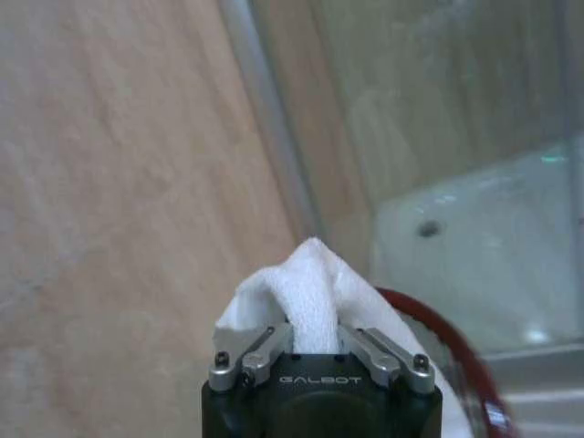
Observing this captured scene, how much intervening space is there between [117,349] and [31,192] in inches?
3.73

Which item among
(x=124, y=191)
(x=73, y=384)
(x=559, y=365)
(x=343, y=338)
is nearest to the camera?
(x=343, y=338)

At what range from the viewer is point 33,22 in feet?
0.664

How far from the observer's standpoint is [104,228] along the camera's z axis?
0.220m

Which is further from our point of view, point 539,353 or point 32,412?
point 539,353

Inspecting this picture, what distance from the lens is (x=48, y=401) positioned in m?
0.174

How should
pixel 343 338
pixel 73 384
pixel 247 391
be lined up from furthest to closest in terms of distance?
pixel 73 384
pixel 343 338
pixel 247 391

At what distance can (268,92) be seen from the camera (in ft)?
1.438

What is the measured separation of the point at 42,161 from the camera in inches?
7.56

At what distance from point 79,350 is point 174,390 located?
0.081m

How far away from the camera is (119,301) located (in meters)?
0.221

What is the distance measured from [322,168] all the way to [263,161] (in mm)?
93

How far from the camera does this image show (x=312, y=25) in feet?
1.389

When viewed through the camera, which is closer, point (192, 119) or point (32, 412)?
point (32, 412)

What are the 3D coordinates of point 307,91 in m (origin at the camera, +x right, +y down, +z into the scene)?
(0.019, -0.146, 0.442)

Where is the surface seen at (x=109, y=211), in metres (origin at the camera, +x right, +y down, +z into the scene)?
(-0.141, -0.007, 0.226)

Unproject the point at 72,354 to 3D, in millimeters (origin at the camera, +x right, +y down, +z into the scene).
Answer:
(-141, 63, 189)

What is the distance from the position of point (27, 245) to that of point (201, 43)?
0.854ft

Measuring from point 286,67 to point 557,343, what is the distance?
0.507 m

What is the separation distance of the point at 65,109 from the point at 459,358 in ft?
1.154

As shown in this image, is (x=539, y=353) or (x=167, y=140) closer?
(x=167, y=140)

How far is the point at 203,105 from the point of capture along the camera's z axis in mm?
347

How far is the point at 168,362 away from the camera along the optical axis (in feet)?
0.815
